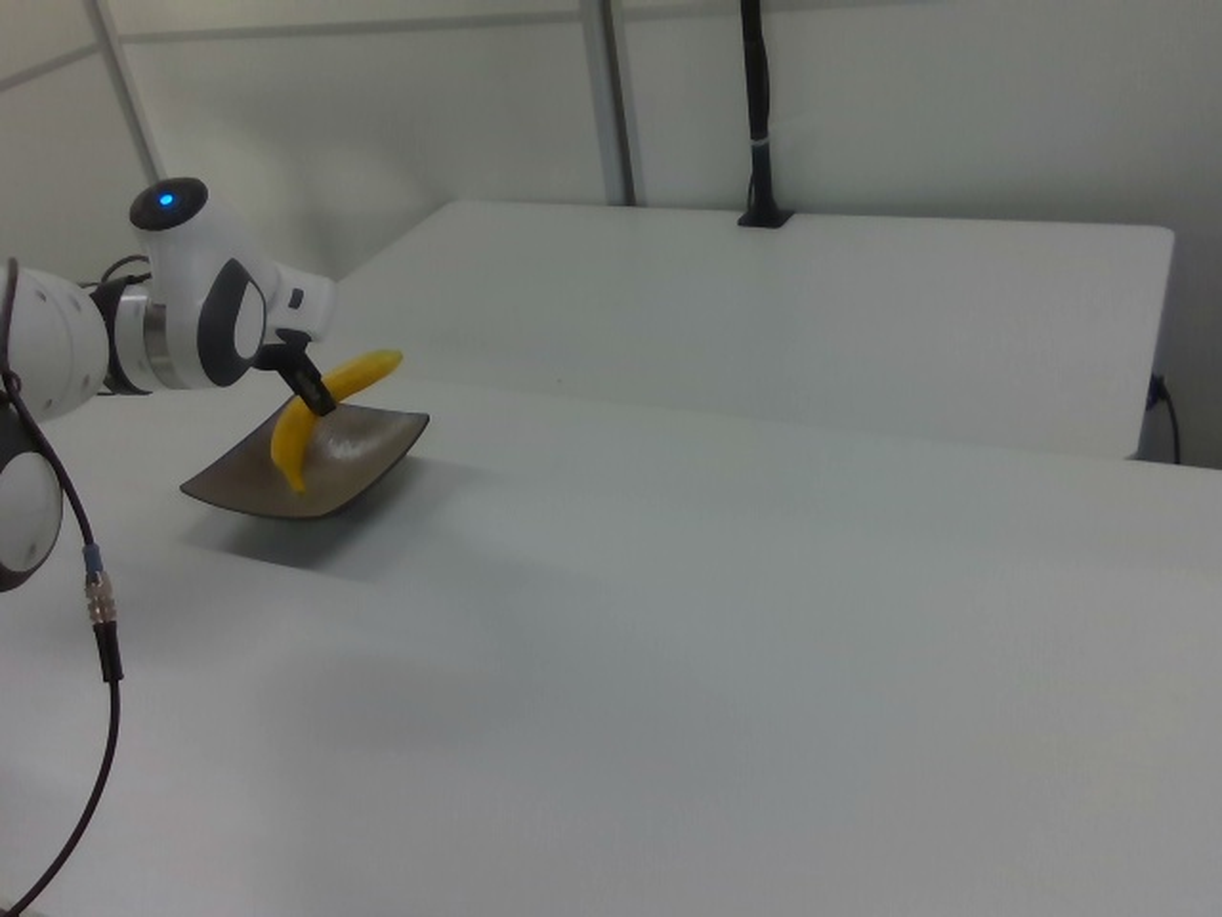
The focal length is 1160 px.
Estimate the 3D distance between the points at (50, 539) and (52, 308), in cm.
17.7
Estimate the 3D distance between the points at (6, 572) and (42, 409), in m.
0.161
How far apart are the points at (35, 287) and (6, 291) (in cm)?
3.0
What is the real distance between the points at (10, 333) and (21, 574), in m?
0.159
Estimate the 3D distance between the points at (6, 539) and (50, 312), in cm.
19.1
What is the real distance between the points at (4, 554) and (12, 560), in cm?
0.7
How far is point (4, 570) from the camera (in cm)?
64.0
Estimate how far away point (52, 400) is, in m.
0.768
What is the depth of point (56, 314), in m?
0.762
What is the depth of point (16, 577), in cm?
65.4
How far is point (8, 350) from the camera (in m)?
0.713
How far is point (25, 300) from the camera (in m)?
0.741
